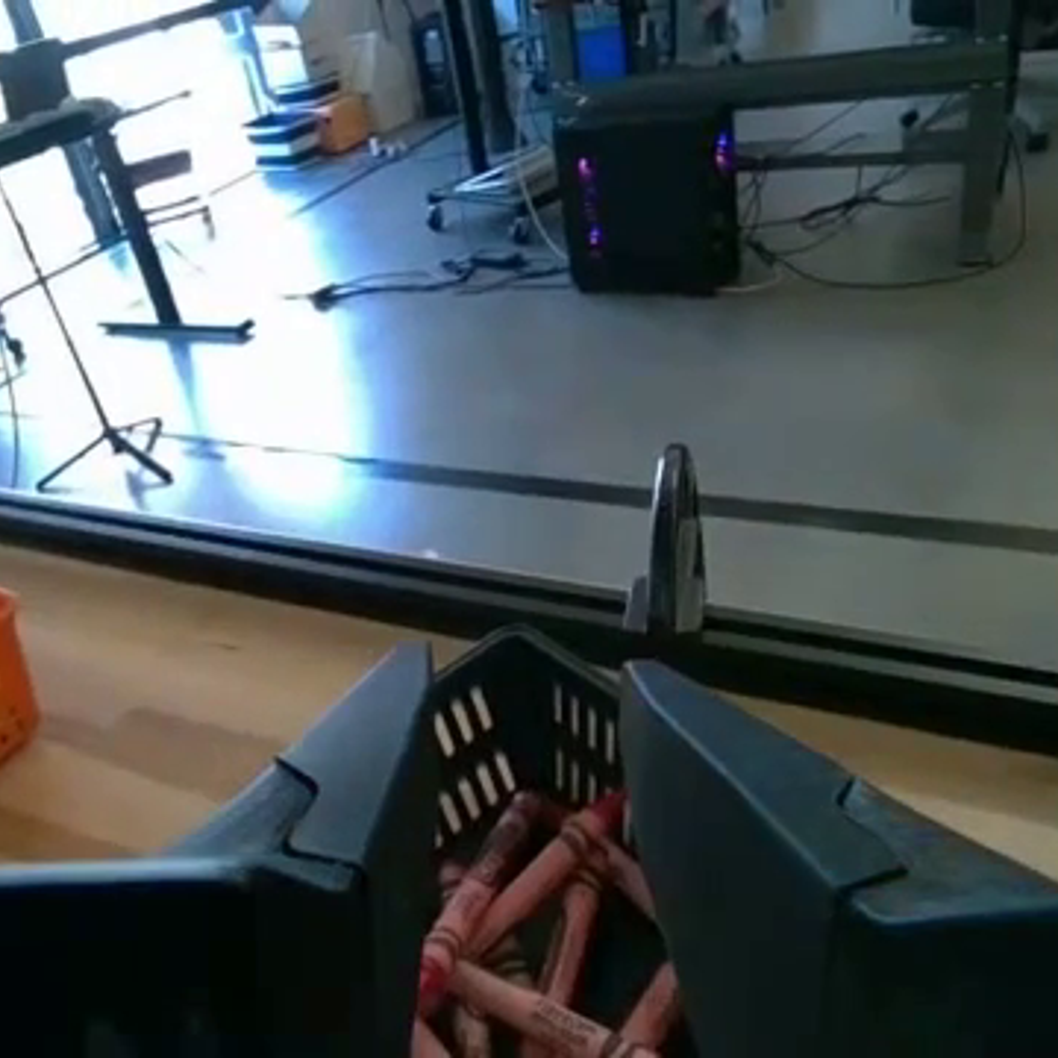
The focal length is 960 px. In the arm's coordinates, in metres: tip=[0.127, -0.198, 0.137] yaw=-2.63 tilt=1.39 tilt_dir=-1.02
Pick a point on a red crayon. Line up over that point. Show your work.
Red crayon: at (454, 927)
Where the gripper would land: below the image
Gap right in the image ≈ -0.036 m
Gap up in the image ≈ 0.061 m
Image right, in the arm's axes = (cos(yaw), sin(yaw)) = (cos(-2.63), sin(-2.63)) = (-0.872, -0.490)
Image up, in the arm's axes = (-sin(yaw), cos(yaw)) = (0.490, -0.872)
Move = gap right × image right + gap up × image up = -0.036 × (-0.872, -0.490) + 0.061 × (0.490, -0.872) = (0.061, -0.036) m
Target = tip + move = (0.127, -0.198) + (0.061, -0.036) = (0.188, -0.234) m
Distance to move = √(0.061² + (-0.036)²) = 0.071 m
Lined up before moving (within 0.02 m)? 0.071 ≥ 0.02, so no
